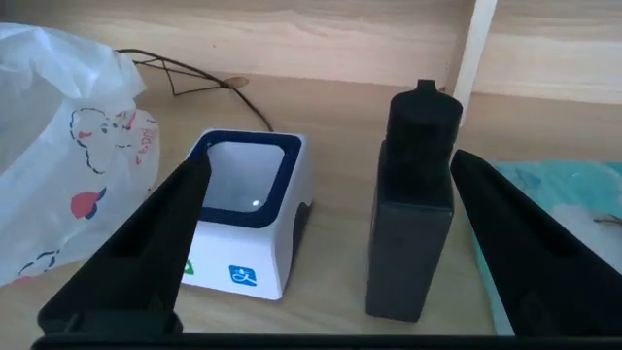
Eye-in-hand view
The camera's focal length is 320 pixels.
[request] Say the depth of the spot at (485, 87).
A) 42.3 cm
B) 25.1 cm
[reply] A
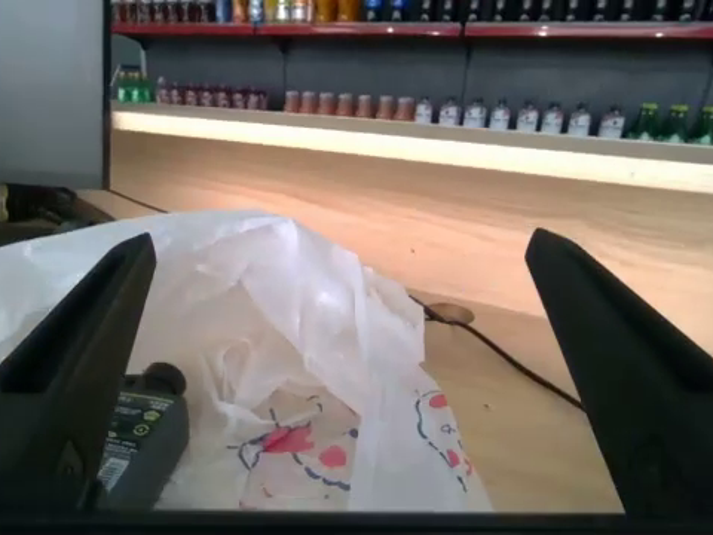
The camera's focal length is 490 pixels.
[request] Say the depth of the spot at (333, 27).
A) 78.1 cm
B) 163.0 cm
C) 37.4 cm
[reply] B
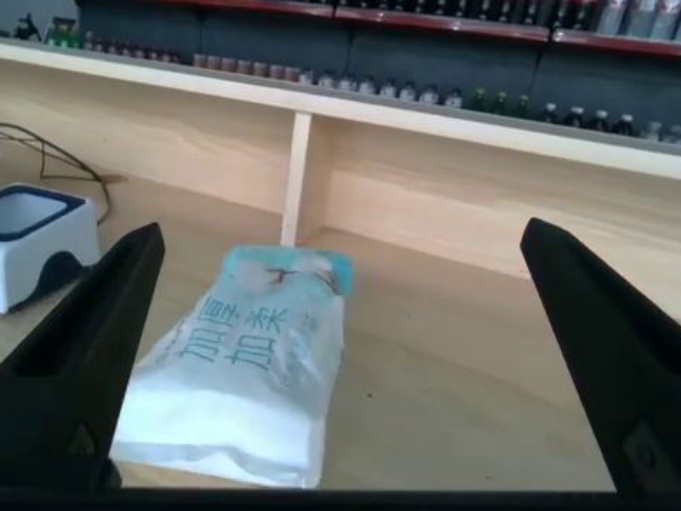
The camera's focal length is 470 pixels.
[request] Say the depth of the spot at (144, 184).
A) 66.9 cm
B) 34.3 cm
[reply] A
